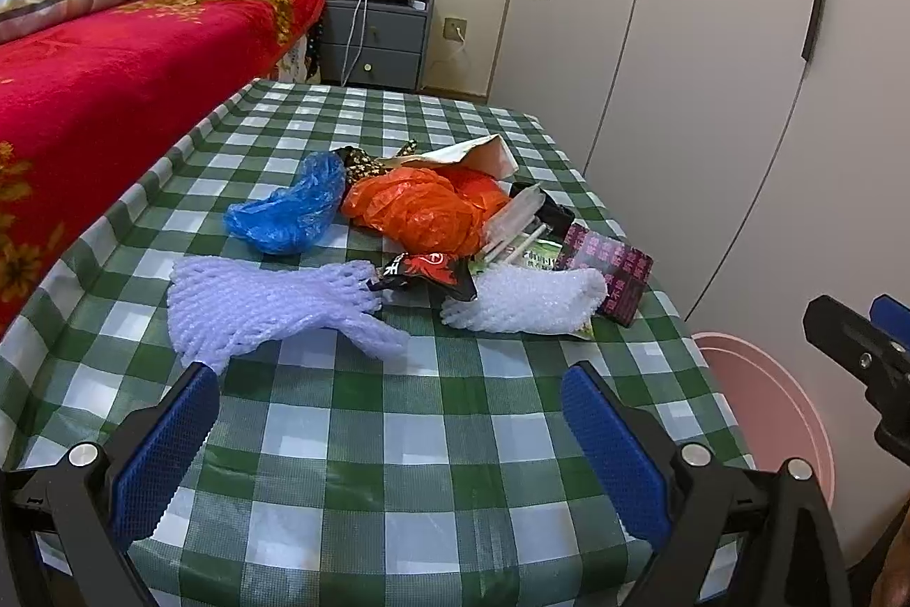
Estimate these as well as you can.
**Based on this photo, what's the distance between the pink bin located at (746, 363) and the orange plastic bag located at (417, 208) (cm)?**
40 cm

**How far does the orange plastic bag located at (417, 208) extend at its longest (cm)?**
10 cm

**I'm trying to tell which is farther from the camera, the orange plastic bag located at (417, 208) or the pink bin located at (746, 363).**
the pink bin

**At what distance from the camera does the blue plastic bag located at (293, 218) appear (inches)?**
12 in

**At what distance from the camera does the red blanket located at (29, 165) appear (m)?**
0.20 m

